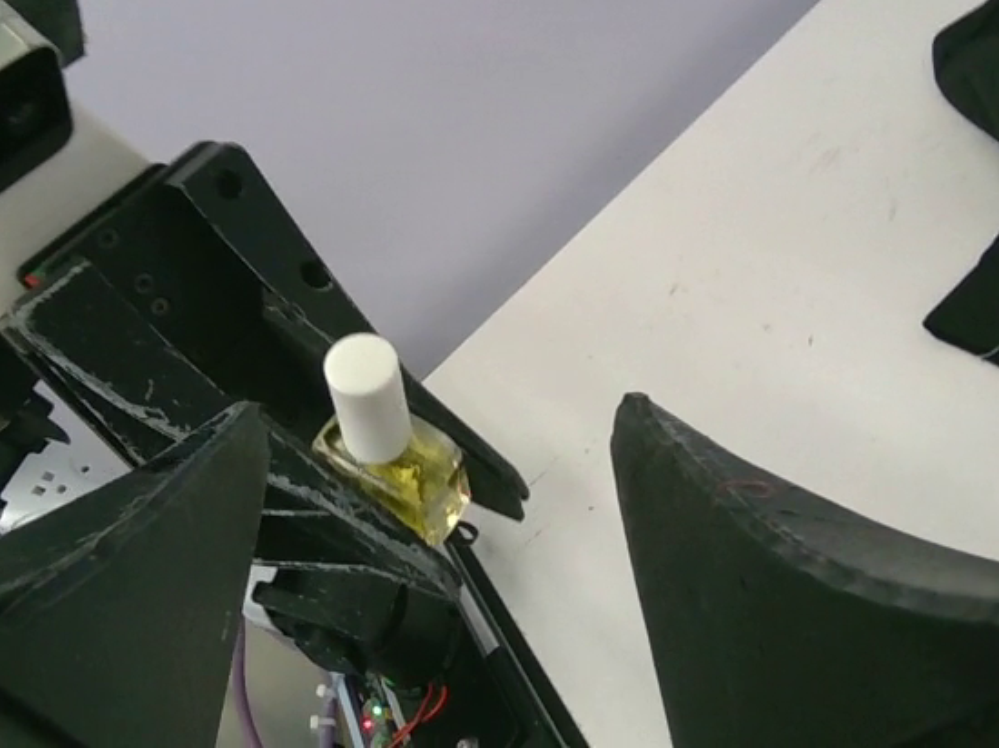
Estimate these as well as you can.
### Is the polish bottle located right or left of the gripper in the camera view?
left

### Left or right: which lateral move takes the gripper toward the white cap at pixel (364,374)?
left

